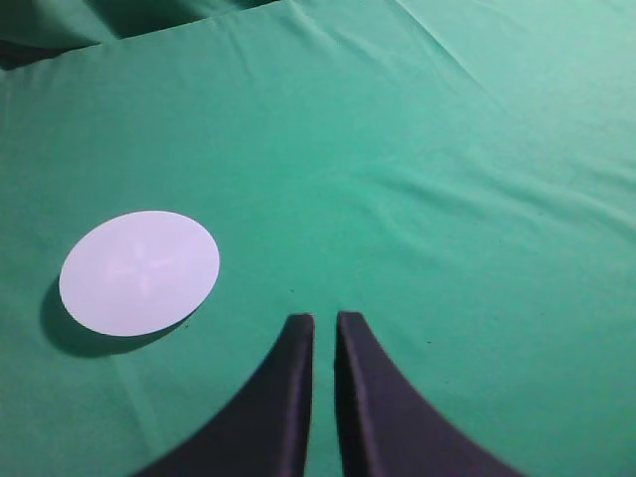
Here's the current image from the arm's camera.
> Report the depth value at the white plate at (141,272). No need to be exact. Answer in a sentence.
That's 15 inches.
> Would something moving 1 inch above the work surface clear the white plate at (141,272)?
Yes
